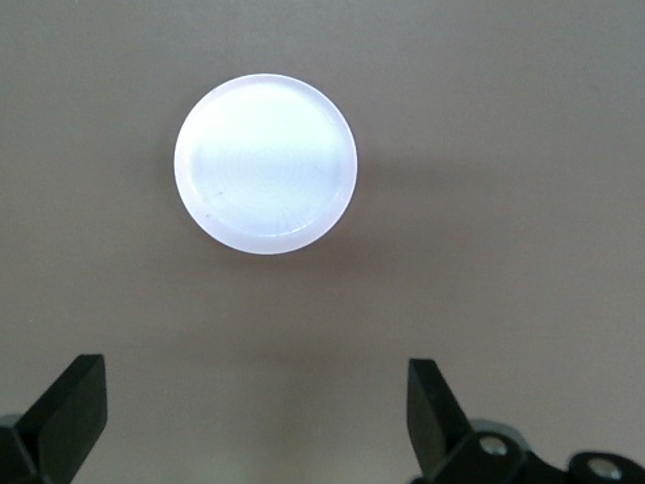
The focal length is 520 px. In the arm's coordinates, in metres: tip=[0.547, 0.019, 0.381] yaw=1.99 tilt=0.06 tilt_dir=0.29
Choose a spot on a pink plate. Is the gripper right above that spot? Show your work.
Pink plate: at (264, 163)
Going straight down, the gripper lands at: (284, 176)
Error right in the picture ≈ -0.020 m
Error up in the picture ≈ 0.013 m
Picture right, in the arm's axes = (cos(yaw), sin(yaw)) = (cos(1.99), sin(1.99)) = (-0.407, 0.913)
Picture up, in the arm's axes = (-sin(yaw), cos(yaw)) = (-0.913, -0.407)
Move = error right × picture right + error up × picture up = -0.020 × (-0.407, 0.913) + 0.013 × (-0.913, -0.407) = (-0.004, -0.024) m
Target = tip + move = (0.547, 0.019) + (-0.004, -0.024) = (0.543, -0.005) m
Distance to move = √((-0.004)² + (-0.024)²) = 0.024 m
Lined up (within 0.02 m)? 0.024 ≥ 0.02, so no
